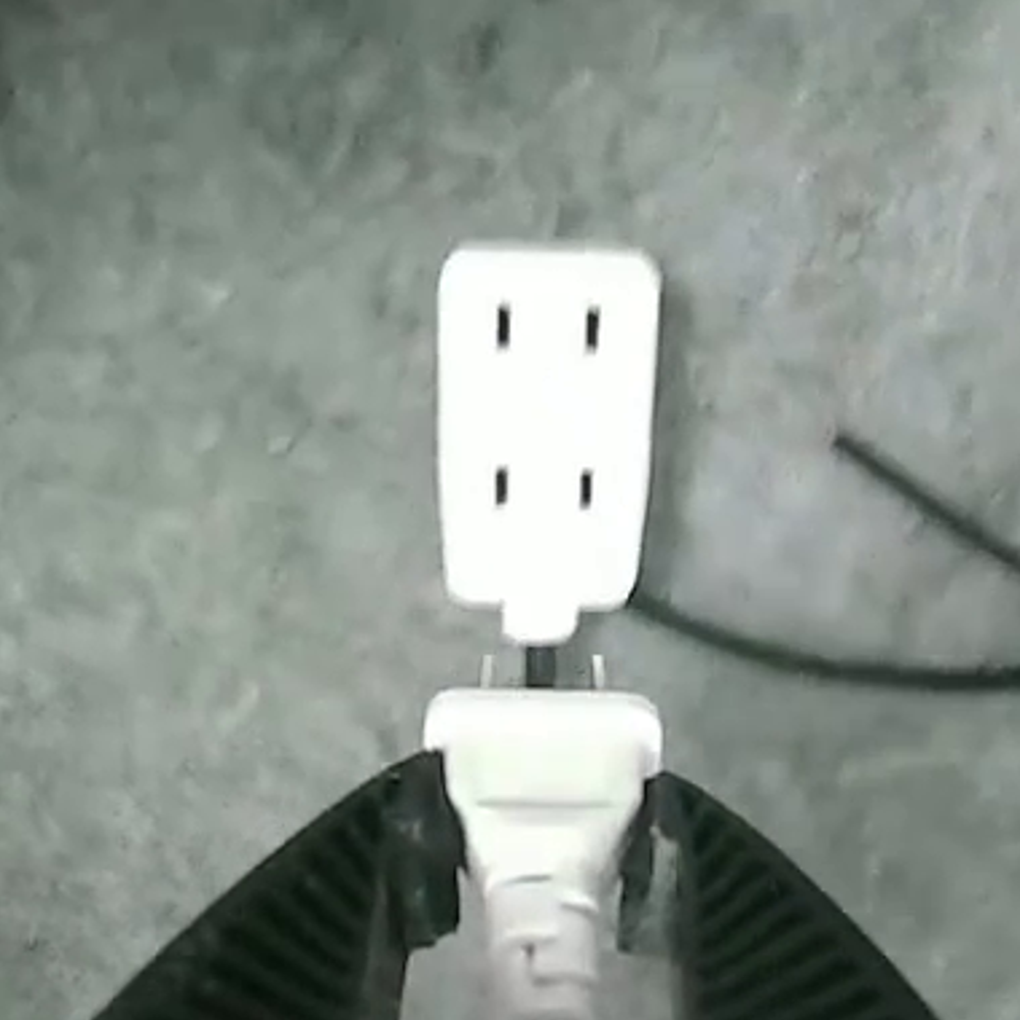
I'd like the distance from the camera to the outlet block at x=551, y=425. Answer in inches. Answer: 6 inches
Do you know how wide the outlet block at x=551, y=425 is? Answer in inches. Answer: 1 inch
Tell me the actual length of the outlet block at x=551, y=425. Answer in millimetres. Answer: 56 millimetres
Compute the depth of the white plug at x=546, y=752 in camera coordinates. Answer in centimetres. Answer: 12 centimetres
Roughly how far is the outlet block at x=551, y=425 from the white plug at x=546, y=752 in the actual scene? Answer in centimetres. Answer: 6 centimetres
